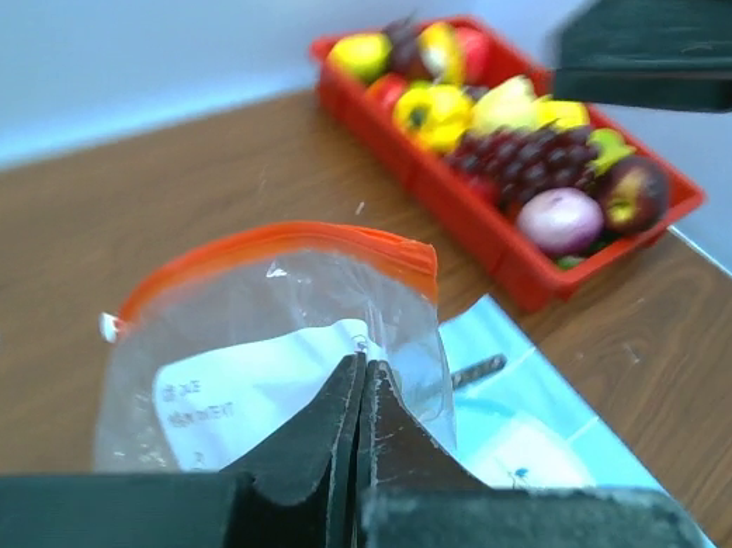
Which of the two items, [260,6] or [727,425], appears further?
[260,6]

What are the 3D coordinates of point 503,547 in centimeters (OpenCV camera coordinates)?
(0.8, 1.5, 3.0)

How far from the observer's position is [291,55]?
731mm

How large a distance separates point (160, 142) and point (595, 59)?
0.560 m

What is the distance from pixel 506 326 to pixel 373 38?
386 millimetres

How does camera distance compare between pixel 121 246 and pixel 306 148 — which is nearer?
pixel 121 246

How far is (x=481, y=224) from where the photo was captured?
1.817 feet

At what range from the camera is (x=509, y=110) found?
1.870 ft

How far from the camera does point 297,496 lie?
2.49 inches

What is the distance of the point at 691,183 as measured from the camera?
0.631 meters

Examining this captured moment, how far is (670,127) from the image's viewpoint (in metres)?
0.709

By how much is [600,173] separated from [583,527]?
58.6cm

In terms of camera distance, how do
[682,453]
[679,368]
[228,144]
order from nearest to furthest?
[682,453]
[679,368]
[228,144]

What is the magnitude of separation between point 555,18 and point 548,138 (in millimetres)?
369

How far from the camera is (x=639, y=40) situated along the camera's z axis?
0.156m

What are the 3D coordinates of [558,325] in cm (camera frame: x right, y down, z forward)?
(20.0, 5.3, 55.7)

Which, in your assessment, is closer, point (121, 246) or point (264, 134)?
point (121, 246)

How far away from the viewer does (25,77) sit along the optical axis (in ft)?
1.802

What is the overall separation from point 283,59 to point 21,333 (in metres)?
0.463

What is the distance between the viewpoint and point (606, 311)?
1.913 ft

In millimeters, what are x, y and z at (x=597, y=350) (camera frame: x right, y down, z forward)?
(237, 78, 545)

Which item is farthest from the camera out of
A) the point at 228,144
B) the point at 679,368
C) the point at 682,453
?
the point at 228,144

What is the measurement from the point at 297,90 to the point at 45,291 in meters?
0.410
